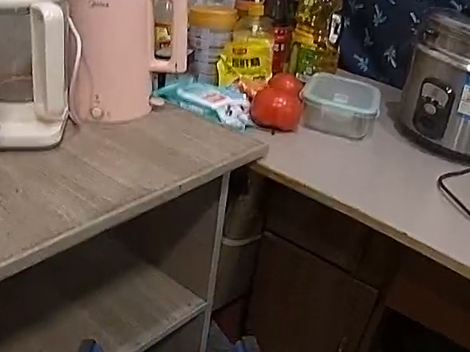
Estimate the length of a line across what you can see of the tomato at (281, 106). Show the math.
Actual span ~ 9.4 cm
Edge pixels: (251, 102), (302, 110)
Span in the image = sqrt((302 - 251)**2 + (110 - 102)**2) = 52 px
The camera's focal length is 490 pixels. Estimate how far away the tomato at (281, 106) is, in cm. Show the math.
Distance from the camera = focal length * actual span / span in the image = 490 * 9.4 / 52 = 88.6 cm
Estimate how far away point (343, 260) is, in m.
0.85
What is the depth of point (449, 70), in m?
0.74
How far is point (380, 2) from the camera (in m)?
1.07
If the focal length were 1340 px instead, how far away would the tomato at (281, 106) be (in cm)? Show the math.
Distance from the camera = focal length * actual span / span in the image = 1340 * 9.4 / 52 = 242.2 cm
